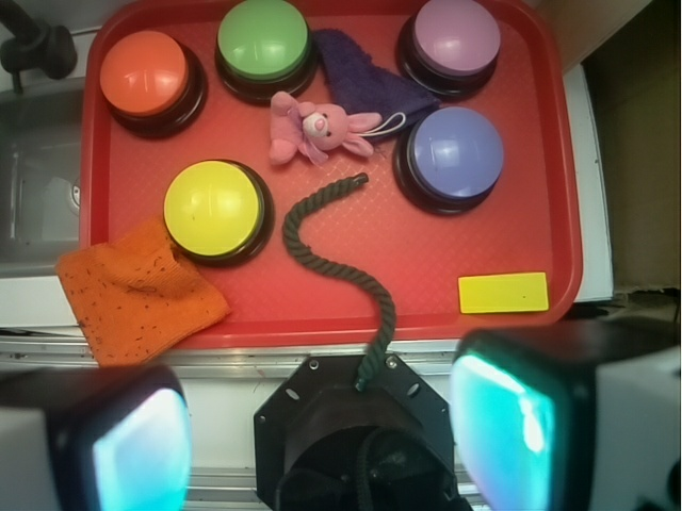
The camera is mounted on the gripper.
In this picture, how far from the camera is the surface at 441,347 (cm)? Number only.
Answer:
28.5
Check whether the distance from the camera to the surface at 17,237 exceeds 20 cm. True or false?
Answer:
true
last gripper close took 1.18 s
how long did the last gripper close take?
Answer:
1.18 s
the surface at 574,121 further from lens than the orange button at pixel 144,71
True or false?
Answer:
true
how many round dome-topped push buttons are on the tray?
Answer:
five
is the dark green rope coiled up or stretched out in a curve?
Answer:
It's uncoiled and lies in a wavy S-like curve.
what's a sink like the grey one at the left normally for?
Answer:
It's for washing things and draining away the water.
